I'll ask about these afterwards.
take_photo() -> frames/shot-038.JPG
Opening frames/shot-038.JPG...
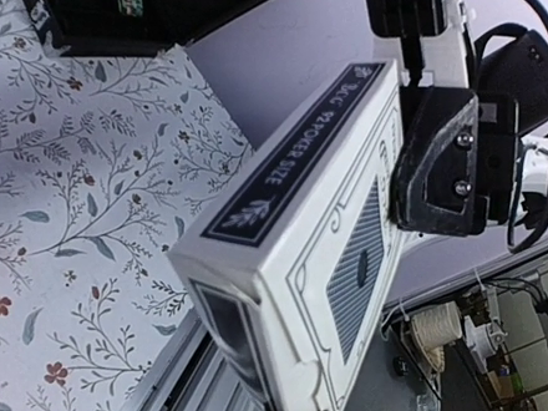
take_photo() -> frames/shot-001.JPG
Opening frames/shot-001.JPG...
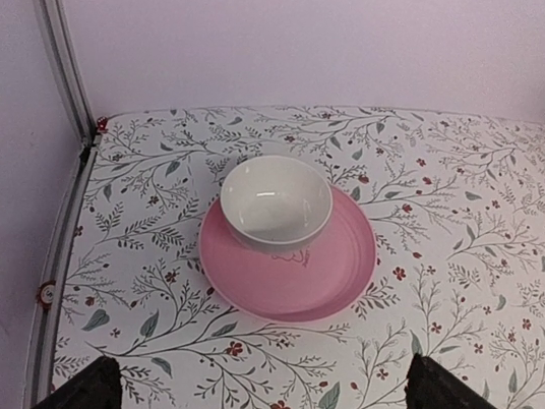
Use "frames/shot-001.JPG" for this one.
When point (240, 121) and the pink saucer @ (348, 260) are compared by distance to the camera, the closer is the pink saucer @ (348, 260).
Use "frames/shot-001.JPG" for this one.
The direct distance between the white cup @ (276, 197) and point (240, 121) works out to 19 cm.
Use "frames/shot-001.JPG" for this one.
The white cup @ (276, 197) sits 40 cm from the camera.
